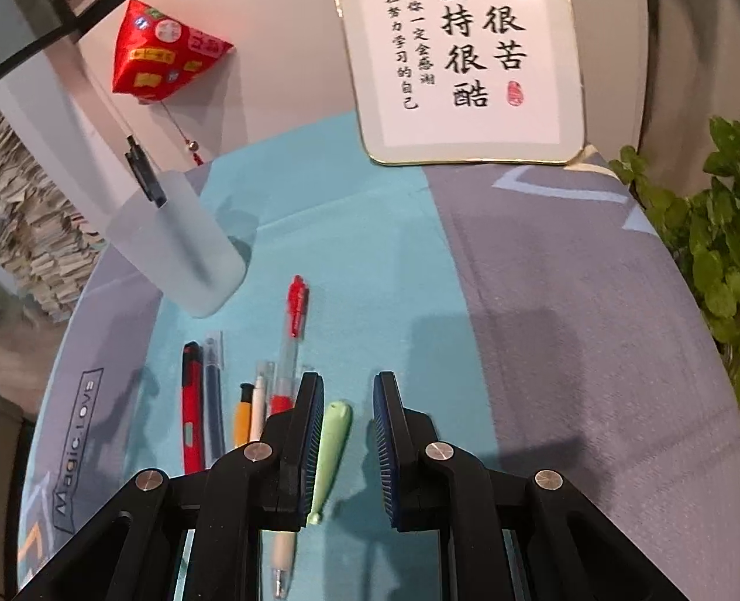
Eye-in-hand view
<question>How far back from the lens is the frosted plastic pen cup @ (178, 247)? Give it in mm.</question>
<answer>I'd say 218 millimeters.</answer>
<question>Is the surface at (457, 13) in excess of 90 millimeters from the lens?</question>
<answer>yep</answer>
<question>Next: the gold-rimmed calligraphy plaque @ (465, 37) or the surface at (274, 494), which is closer to the camera?</question>
<answer>The surface at (274, 494) sits closer.</answer>
<question>I want to know how far the slim white pen @ (260, 399) is from the camera. Give it in mm.</question>
<answer>Estimated at 203 millimeters.</answer>
<question>Where along the depth axis is the surface at (492, 89), counting from the camera? Give it in mm.</question>
<answer>Its depth is about 236 millimeters.</answer>
<question>Say the depth of the red utility knife @ (191, 405). Give it in mm.</question>
<answer>Estimated at 209 millimeters.</answer>
<question>What's the length of the vector from the pale green fish-shaped pen @ (331, 452) to the gold-rimmed calligraphy plaque @ (465, 37)? Give it in mm.</question>
<answer>The distance is about 300 millimeters.</answer>
